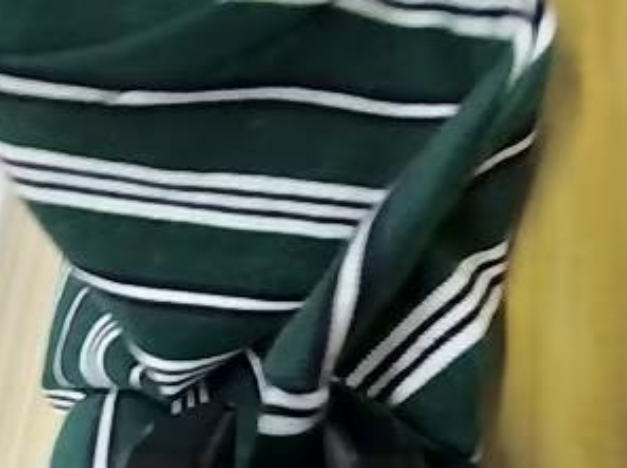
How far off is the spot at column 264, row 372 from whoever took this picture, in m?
0.086 m or so.

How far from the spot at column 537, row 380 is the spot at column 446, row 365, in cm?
Somewhere around 1.7 cm.

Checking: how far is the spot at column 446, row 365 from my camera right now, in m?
About 0.097 m from the camera.

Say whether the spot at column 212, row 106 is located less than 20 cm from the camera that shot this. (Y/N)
Y.

